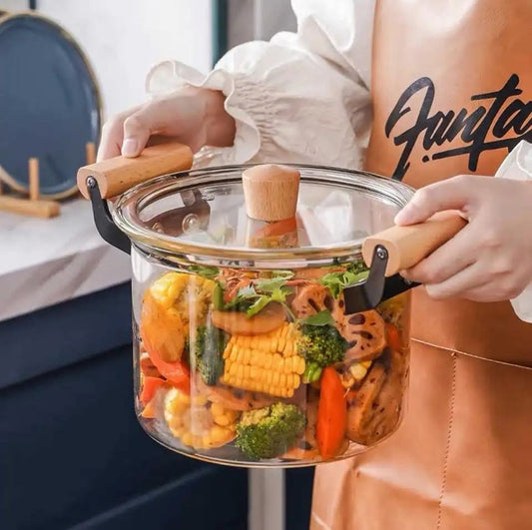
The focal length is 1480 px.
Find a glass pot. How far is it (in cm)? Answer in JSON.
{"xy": [265, 307], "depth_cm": 88.7}
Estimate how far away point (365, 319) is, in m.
0.91
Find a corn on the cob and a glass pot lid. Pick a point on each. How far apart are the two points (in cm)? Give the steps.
Corn on the cob: at (265, 362), depth ≈ 88.5 cm
Glass pot lid: at (247, 240), depth ≈ 93.2 cm
Offset in the image plane ≈ 7.5 cm
Depth offset = 93.2 − 88.5 = 4.7 cm
Total distance = √(offset in the image plane² + depth offset²) = √(7.5² + 4.7²) = 8.9 cm
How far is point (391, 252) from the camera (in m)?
0.83
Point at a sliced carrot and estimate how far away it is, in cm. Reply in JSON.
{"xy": [330, 414], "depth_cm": 90.0}
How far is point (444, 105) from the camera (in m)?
1.10
